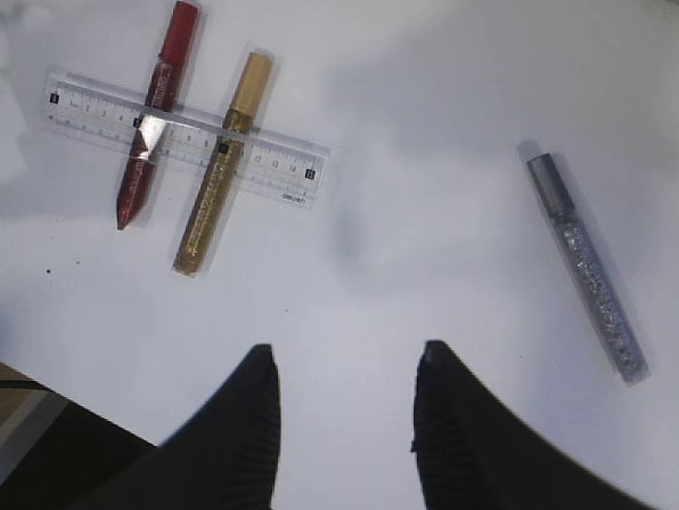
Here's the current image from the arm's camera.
Determine the left-right offset of the ruler at (188, 140) from the fingertips. Reply in plain English.
=> It comes to 0.083 m left.
So how far away from us is the ruler at (188, 140) in this picture? Reply in plain English.
=> Its depth is about 0.316 m.
